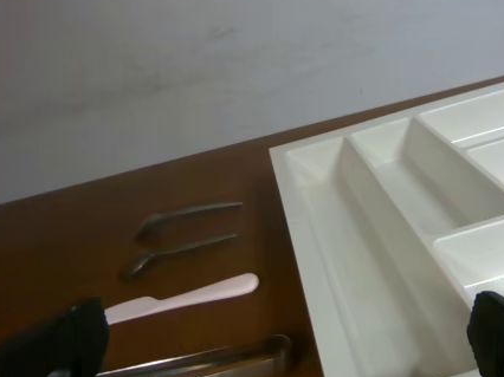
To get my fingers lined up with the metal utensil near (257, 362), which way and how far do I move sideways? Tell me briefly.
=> For the metal utensil near (257, 362): 24 millimeters to the left.
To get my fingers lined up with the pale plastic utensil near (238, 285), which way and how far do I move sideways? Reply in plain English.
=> For the pale plastic utensil near (238, 285): 47 millimeters to the left.
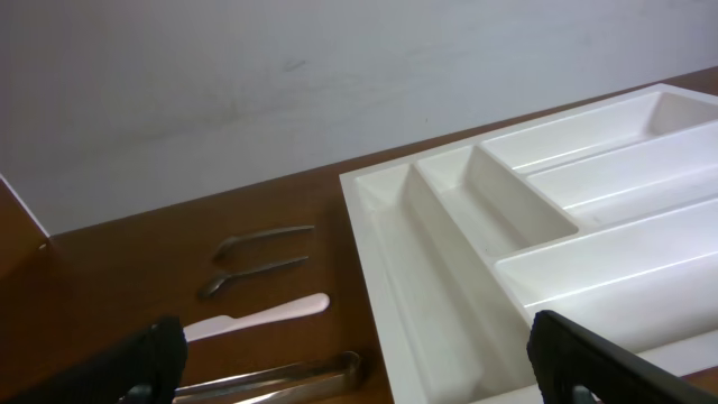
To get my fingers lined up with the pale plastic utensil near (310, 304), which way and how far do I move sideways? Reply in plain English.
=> For the pale plastic utensil near (310, 304): 47 millimeters to the left.
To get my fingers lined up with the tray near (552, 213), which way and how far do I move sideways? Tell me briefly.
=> For the tray: 163 millimeters to the right.
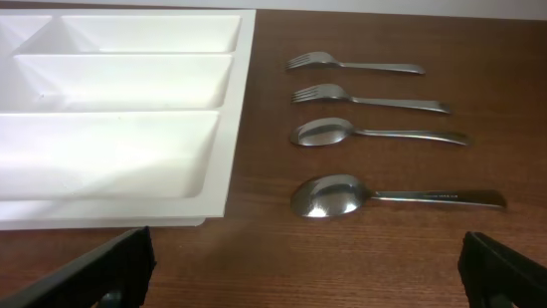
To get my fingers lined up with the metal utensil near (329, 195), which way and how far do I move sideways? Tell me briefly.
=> For the metal utensil near (329, 195): 21 millimeters to the right.
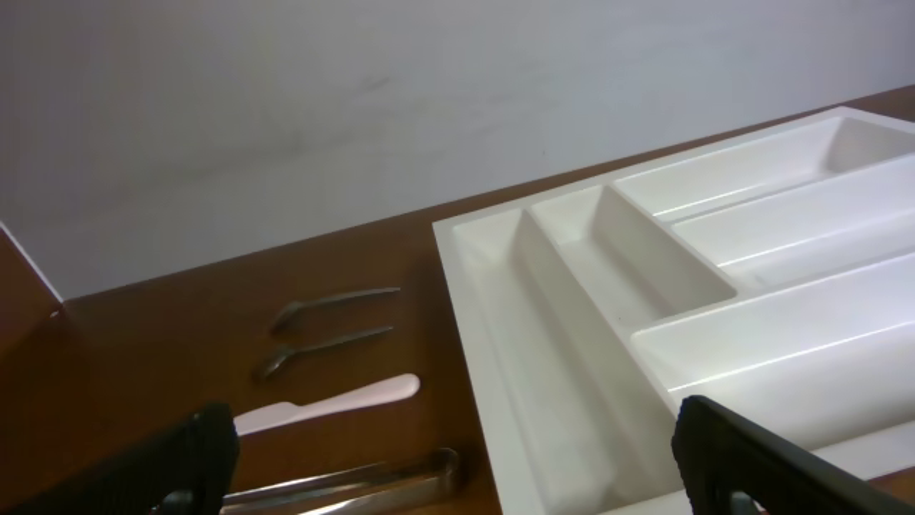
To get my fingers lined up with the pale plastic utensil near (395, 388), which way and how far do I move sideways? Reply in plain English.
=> For the pale plastic utensil near (395, 388): 47 millimeters to the left.
